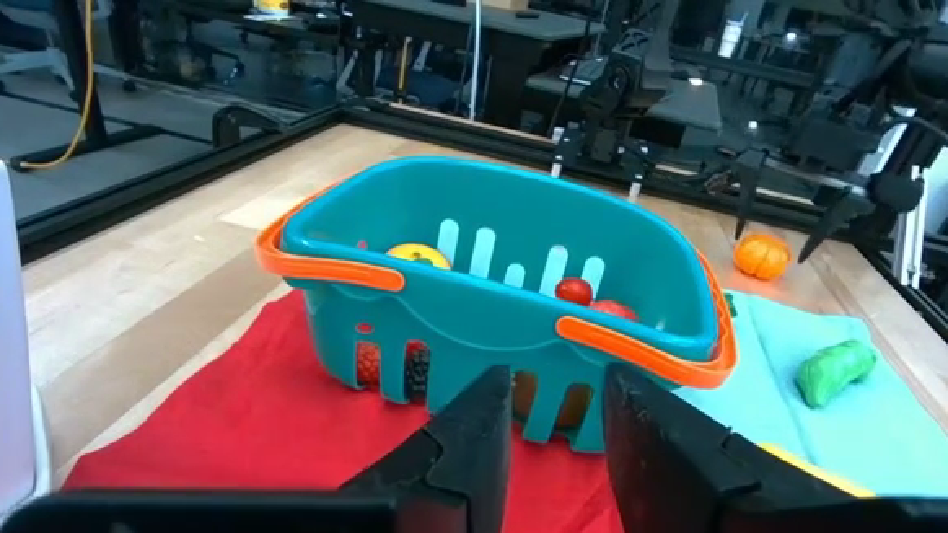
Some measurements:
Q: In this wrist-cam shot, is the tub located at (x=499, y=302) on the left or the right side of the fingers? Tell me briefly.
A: From what I can see, left.
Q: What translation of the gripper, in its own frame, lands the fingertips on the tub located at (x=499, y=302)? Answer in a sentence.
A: Move 1.2 centimeters to the left, 2.2 centimeters down and 11.4 centimeters forward.
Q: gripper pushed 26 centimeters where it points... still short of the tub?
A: No
